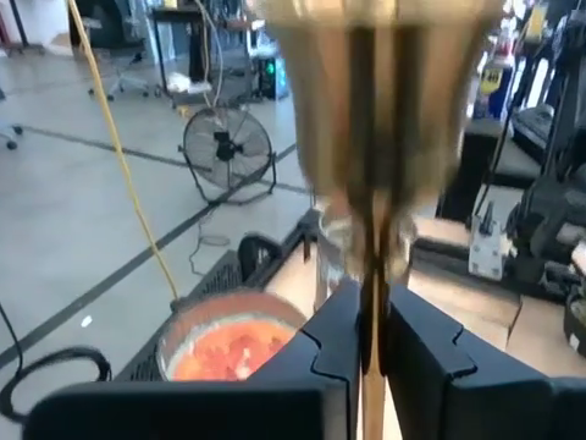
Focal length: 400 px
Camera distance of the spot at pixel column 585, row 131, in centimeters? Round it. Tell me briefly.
36 cm, roughly.
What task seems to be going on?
Picking up or moving a brass-coloured object.
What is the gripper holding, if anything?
It is holding a shiny brass-coloured object by its thin stem.
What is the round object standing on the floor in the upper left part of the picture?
It is a black floor fan.
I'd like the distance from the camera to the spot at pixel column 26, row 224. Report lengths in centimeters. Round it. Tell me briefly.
243 cm, roughly.
